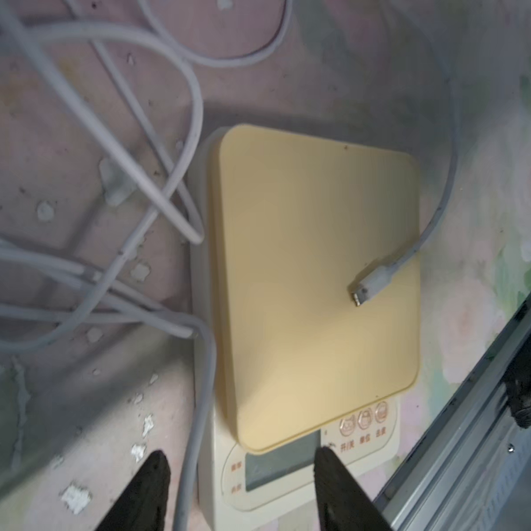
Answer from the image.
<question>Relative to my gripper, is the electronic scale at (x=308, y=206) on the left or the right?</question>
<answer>right</answer>
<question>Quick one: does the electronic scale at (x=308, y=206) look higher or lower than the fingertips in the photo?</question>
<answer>higher</answer>
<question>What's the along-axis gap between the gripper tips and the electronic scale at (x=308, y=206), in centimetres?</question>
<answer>about 6.8 cm</answer>
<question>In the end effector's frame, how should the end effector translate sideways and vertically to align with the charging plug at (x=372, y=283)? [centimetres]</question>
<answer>right 6.6 cm; up 2.1 cm</answer>
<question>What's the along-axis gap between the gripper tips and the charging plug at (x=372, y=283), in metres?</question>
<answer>about 0.070 m</answer>
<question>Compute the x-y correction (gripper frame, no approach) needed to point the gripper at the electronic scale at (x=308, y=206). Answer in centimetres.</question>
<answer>right 2.9 cm; up 5.8 cm</answer>
